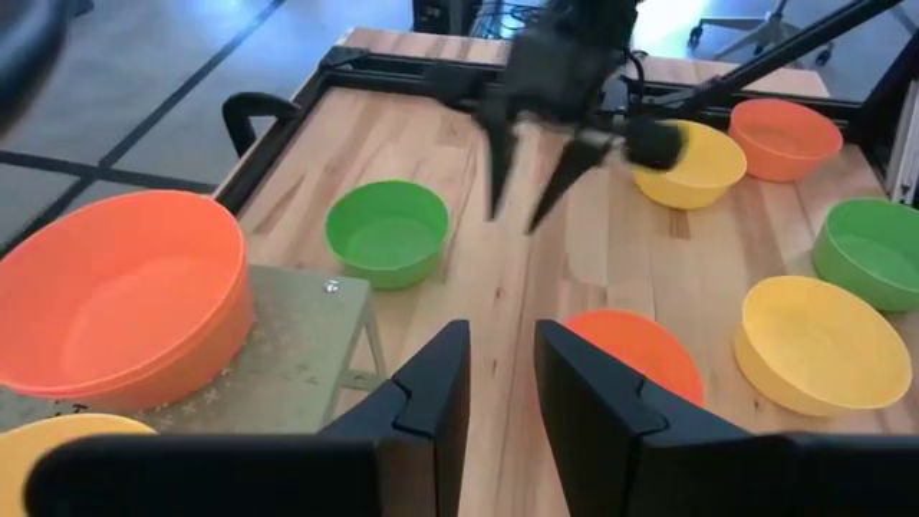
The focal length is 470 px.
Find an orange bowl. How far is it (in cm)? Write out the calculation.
Location: (125, 296)
Edges: (126, 196), (126, 407)
Apparent size = 407 - 196 = 211 px
Real size ≈ 11.2 cm
Distance from the camera = focal length · real size / apparent size = 470 · 11.2 / 211 = 24.9 cm
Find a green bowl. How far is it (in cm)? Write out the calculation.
Location: (388, 223)
Edges: (326, 235), (445, 235)
Apparent size = 445 - 326 = 119 px
Real size ≈ 11.8 cm
Distance from the camera = focal length · real size / apparent size = 470 · 11.8 / 119 = 46.6 cm
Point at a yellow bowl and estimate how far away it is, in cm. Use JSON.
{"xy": [822, 354], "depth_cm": 40.7}
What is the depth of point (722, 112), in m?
0.615
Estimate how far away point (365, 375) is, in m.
0.397
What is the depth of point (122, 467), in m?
0.036
